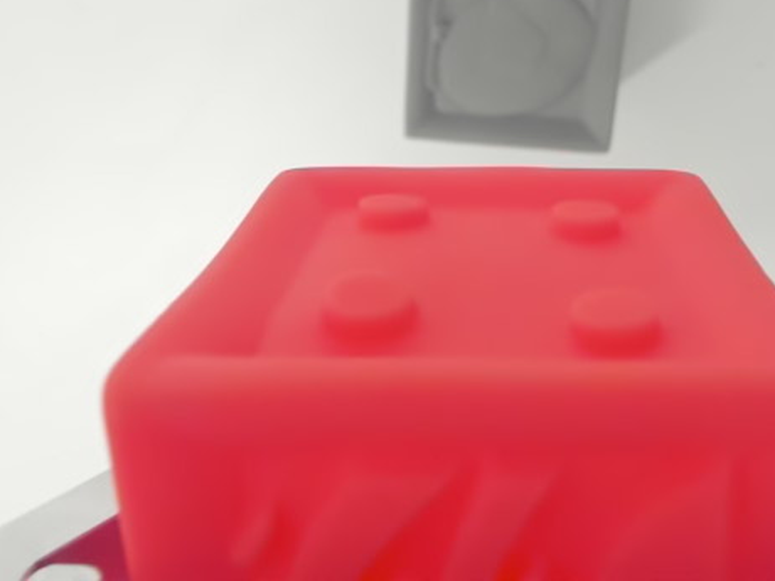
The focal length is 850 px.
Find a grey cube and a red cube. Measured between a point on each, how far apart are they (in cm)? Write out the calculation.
Grey cube: at (519, 9), depth ≈ 20.9 cm
Red cube: at (620, 425), depth ≈ 6.7 cm
Offset across the image ≈ 6.1 cm
Depth offset = 20.9 − 6.7 = 14.2 cm
Total distance = √(offset across the image² + depth offset²) = √(6.1² + 14.2²) = 15.5 cm
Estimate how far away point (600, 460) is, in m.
0.067
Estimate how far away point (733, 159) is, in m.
0.274
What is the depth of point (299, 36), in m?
0.265
